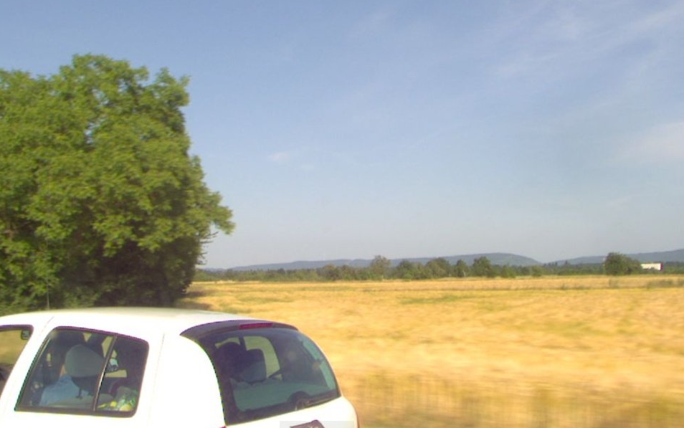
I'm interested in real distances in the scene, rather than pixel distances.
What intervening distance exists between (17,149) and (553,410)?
2571 centimetres

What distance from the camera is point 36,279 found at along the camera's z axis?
27476 mm

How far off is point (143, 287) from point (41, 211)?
1153 centimetres

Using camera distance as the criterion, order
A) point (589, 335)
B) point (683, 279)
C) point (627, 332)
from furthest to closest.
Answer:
point (683, 279), point (627, 332), point (589, 335)

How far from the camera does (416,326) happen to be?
24.0m

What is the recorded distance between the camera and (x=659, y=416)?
26.6 feet

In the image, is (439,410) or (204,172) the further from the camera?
(204,172)

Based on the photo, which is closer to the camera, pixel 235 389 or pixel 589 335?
pixel 235 389

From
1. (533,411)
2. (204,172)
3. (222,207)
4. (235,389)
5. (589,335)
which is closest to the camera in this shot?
(235,389)

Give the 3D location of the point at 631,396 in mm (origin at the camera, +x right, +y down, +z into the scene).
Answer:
(3369, 2077, 8482)

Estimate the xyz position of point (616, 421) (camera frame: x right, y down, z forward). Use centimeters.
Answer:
(316, 232, 834)

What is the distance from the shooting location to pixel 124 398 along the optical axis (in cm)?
333

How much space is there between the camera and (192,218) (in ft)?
92.6

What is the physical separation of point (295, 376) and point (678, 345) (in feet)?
55.4

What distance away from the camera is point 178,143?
29.1m

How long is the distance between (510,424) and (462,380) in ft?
2.82

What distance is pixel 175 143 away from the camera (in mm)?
25581

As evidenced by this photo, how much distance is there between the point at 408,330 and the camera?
2217 centimetres

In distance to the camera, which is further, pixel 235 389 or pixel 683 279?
pixel 683 279

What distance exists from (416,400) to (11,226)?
27576 mm

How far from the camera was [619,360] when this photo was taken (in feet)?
47.3

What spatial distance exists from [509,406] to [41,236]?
86.6 ft

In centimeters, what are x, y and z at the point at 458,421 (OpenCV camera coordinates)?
(146, 254, 892)
